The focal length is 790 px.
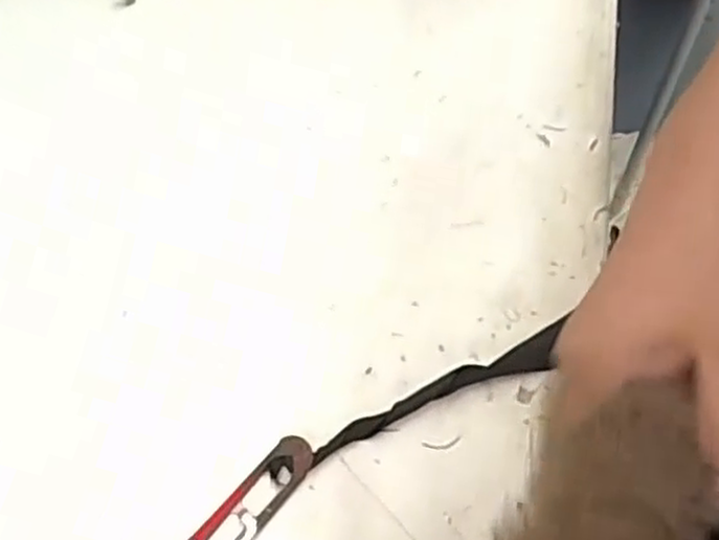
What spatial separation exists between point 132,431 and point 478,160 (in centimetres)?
21.5

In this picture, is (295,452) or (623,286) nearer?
(623,286)

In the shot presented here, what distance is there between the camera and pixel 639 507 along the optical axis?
20.2cm

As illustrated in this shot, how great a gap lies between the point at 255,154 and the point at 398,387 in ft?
0.50

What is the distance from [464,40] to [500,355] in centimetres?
17.8

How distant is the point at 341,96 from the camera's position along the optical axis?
42.0 cm

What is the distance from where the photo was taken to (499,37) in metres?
0.42

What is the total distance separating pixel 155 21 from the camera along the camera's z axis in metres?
0.45

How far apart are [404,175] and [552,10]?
12.8 centimetres

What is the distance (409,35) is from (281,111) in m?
0.08

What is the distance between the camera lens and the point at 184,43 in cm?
44.9

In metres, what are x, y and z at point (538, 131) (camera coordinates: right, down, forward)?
(0.090, -0.070, 0.394)

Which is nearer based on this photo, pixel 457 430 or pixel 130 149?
pixel 457 430

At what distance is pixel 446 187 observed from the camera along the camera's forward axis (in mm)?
389

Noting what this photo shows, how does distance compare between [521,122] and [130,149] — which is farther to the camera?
[130,149]

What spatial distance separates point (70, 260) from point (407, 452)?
0.778 feet

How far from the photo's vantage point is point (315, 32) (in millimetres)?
437

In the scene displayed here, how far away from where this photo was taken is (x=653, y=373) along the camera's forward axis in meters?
0.27

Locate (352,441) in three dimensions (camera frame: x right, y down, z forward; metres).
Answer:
(-0.003, 0.072, 0.336)

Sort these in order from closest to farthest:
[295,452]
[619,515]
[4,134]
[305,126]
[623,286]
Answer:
[619,515]
[623,286]
[295,452]
[305,126]
[4,134]

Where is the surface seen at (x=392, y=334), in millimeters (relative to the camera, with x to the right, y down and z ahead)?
(15, 29, 357)

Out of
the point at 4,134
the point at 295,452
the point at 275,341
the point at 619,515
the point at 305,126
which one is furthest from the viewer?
the point at 4,134

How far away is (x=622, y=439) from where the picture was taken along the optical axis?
22.3 cm
